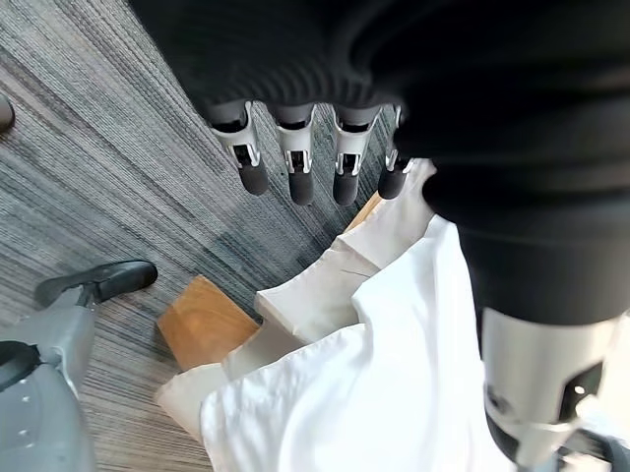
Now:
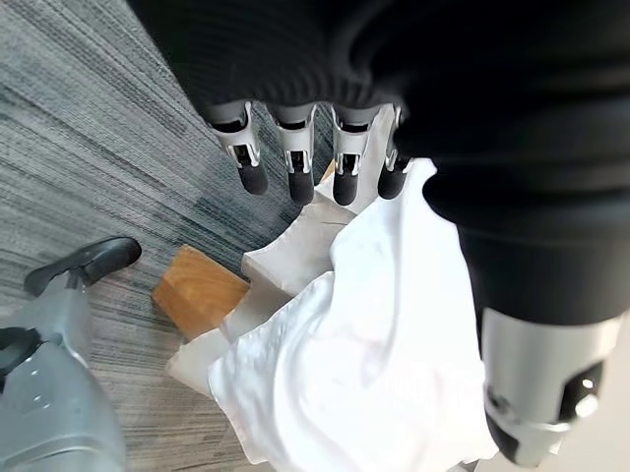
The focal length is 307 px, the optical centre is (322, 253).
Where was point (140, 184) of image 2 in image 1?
[170, 211]
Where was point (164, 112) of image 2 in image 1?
[208, 151]
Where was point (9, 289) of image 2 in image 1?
[18, 295]
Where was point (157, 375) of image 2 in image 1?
[143, 409]
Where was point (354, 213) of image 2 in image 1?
[379, 268]
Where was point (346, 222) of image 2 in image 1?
[370, 275]
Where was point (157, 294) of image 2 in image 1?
[162, 321]
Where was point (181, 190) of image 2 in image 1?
[208, 222]
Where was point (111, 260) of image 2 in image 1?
[126, 280]
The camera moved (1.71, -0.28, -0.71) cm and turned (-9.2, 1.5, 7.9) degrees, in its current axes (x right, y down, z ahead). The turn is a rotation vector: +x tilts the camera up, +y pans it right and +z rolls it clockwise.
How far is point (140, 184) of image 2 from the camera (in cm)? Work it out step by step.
Match in image 1: (170, 211)
Lens distortion: small
Corrected for the turn = (170, 211) rotated by (9.2, -1.5, -7.9) degrees = (147, 182)
Parallax in x = 147 − 140 = 7 px, too small to triangulate
Estimated depth ≈ 58.3 cm
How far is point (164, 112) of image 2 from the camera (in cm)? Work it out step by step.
Match in image 1: (208, 151)
Lens distortion: small
Corrected for the turn = (208, 151) rotated by (9.2, -1.5, -7.9) degrees = (173, 110)
Parallax in x = 173 − 164 = 9 px, too small to triangulate
Estimated depth ≈ 57.4 cm
